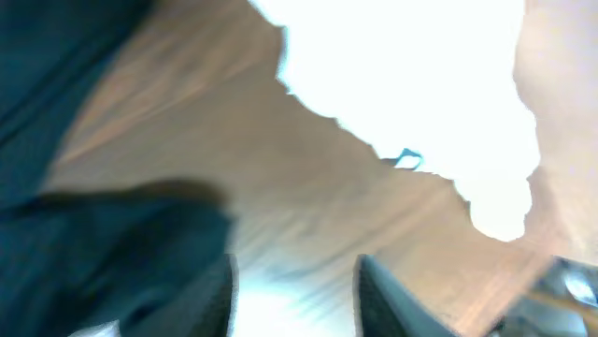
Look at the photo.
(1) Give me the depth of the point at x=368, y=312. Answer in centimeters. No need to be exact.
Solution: 8
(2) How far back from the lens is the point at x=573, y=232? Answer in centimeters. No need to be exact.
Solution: 46
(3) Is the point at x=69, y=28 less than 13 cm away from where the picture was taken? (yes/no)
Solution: no
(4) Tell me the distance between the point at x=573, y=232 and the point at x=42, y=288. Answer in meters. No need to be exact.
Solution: 0.67
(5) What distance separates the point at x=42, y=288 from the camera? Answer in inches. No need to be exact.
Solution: 10
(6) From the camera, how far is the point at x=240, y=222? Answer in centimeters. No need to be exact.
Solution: 30
